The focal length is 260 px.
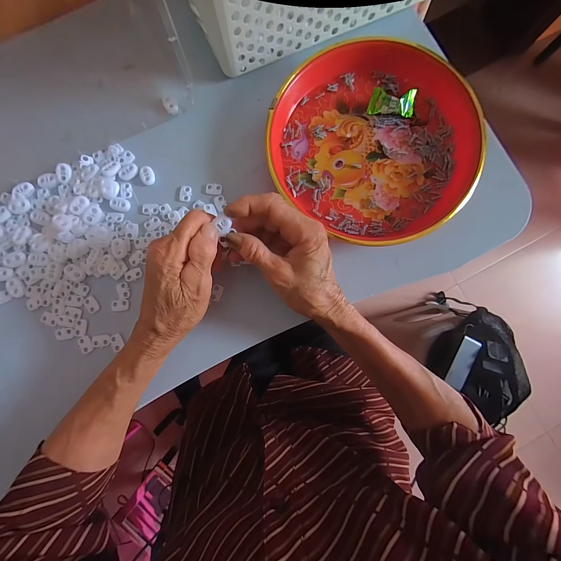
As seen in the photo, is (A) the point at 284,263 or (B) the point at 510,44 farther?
(B) the point at 510,44

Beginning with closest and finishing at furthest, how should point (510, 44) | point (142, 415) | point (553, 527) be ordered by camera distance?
point (553, 527) < point (142, 415) < point (510, 44)

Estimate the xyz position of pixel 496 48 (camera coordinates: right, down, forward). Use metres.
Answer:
(1.043, -1.119, 1.297)

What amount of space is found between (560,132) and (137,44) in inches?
61.43

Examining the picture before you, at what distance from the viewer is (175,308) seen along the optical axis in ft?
0.70

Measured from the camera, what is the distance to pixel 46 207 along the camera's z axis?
29.5 cm

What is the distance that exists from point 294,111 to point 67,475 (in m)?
0.41

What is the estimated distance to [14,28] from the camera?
1.058 ft

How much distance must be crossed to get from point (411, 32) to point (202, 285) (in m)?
0.39

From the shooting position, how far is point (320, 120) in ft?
1.00

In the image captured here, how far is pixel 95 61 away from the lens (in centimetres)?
31.3

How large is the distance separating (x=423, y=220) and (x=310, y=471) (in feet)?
0.96

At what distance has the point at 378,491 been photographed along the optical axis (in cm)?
23.9

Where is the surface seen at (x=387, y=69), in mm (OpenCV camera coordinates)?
(122, -240, 305)

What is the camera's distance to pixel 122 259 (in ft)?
0.95

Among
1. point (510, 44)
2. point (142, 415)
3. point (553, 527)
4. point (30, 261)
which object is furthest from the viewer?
point (510, 44)

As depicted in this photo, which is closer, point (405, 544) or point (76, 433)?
point (405, 544)

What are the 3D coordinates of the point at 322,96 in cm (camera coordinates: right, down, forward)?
(4.8, -21.2, 30.7)

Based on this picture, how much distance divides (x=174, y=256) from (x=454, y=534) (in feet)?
0.98

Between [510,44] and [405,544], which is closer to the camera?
[405,544]

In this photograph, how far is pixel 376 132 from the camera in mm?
301

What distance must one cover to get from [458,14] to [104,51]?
70.62 inches

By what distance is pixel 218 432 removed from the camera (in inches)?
14.31
